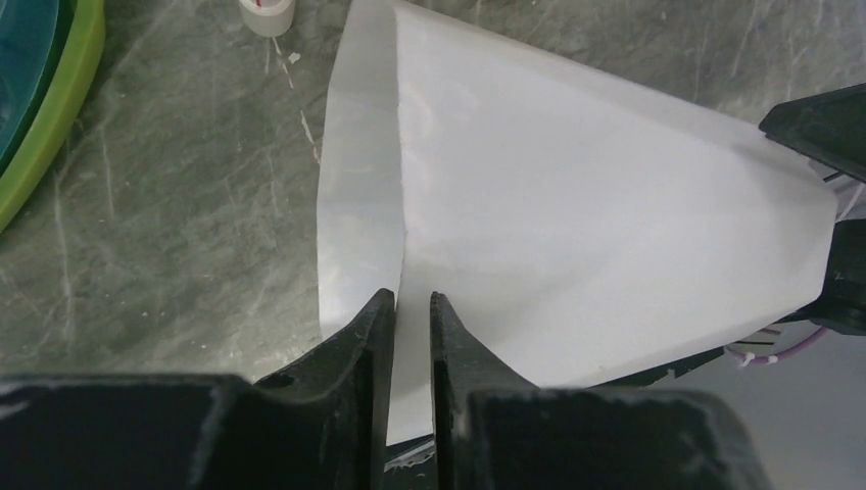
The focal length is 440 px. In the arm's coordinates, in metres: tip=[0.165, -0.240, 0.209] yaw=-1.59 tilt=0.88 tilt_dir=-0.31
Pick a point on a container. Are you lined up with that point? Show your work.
Container: at (572, 204)
Going straight down, the gripper lands at: (342, 258)
Gap right in the picture ≈ 0.067 m
Gap up in the picture ≈ 0.033 m
Picture right, in the arm's axes = (cos(yaw), sin(yaw)) = (cos(-1.59), sin(-1.59)) = (-0.019, -1.000)
Picture up, in the arm's axes = (-sin(yaw), cos(yaw)) = (1.000, -0.019)
Move = gap right * picture right + gap up * picture up = 0.067 * (-0.019, -1.000) + 0.033 * (1.000, -0.019) = (0.032, -0.068) m
Goal = tip + move = (0.165, -0.240) + (0.032, -0.068) = (0.197, -0.308) m
Length of the move = sqrt(0.032^2 + (-0.068)^2) = 0.075 m
Lined up (within 0.02 m)? 0.075 >= 0.02, so no
